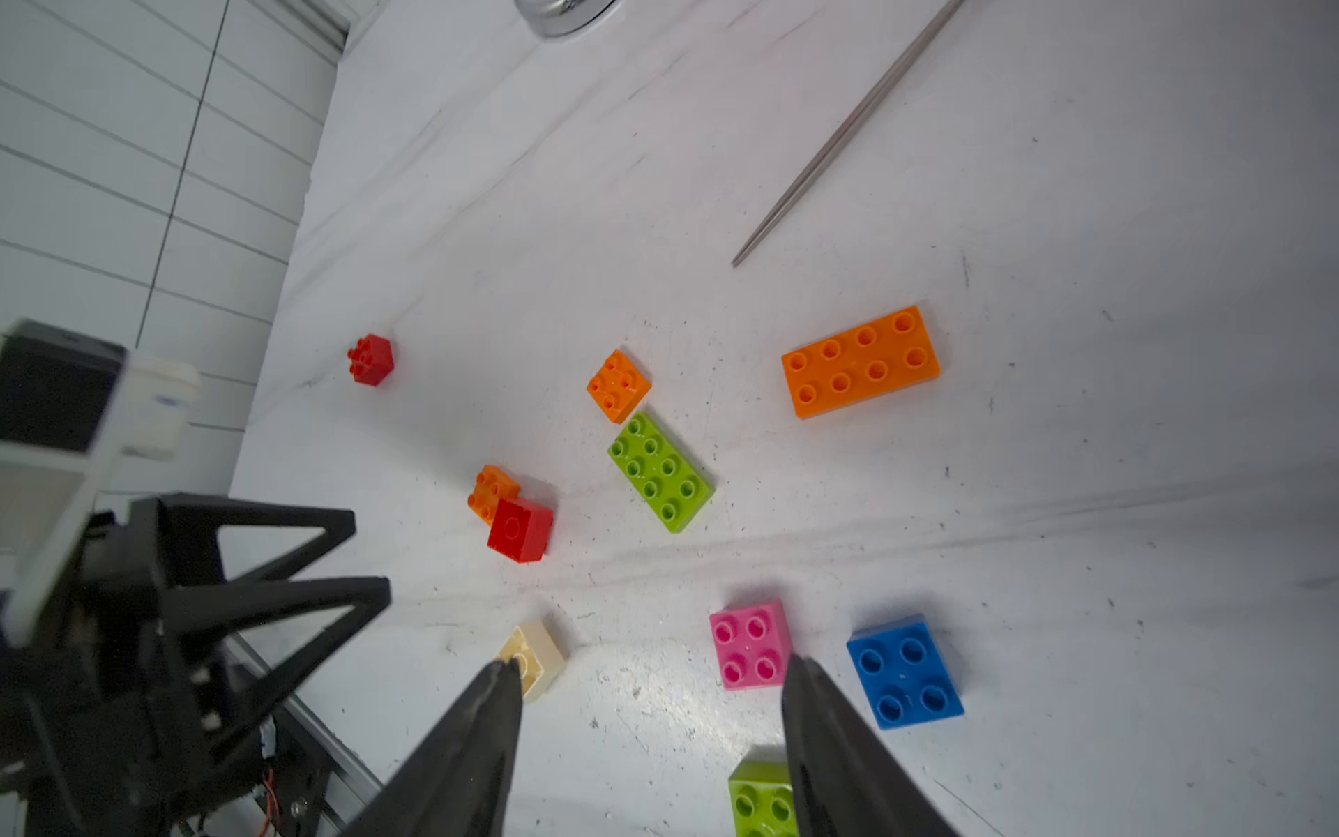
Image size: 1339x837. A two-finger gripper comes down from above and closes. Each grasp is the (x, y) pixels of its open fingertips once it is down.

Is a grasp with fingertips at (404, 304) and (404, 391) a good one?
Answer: No

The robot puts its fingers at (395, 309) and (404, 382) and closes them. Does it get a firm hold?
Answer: No

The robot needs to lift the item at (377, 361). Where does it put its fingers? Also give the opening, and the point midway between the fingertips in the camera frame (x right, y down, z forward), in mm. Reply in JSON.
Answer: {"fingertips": [[363, 392], [398, 330]], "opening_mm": 68, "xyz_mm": [-255, -49, 441]}

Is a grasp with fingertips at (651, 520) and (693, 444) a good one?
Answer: Yes

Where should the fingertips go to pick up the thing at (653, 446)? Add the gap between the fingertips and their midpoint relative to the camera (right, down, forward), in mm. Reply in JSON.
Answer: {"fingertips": [[633, 506], [691, 433]], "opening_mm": 54, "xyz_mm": [6, 28, 272]}

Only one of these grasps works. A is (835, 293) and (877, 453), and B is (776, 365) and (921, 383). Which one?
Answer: A

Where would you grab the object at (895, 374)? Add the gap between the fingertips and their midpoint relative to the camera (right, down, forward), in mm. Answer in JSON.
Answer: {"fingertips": [[839, 315], [875, 425]], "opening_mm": 55, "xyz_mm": [99, -22, 227]}

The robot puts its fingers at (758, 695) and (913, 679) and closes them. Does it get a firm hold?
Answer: No

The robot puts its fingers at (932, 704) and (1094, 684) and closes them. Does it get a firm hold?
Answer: No

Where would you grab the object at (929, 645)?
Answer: [[840, 683], [974, 649]]

